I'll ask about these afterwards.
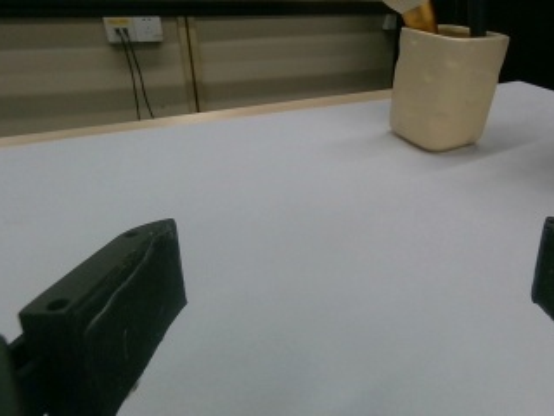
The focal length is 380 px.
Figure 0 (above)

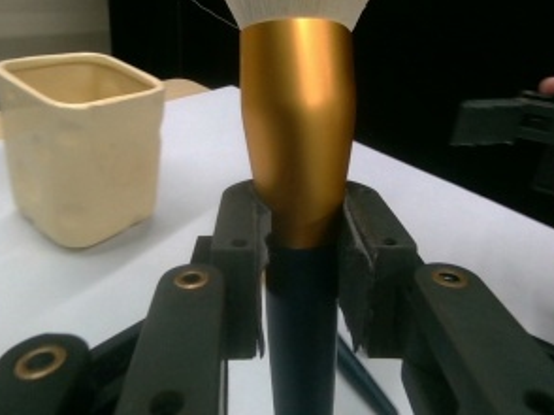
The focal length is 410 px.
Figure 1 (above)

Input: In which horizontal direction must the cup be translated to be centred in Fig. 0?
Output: Left
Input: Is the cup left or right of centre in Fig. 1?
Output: Left
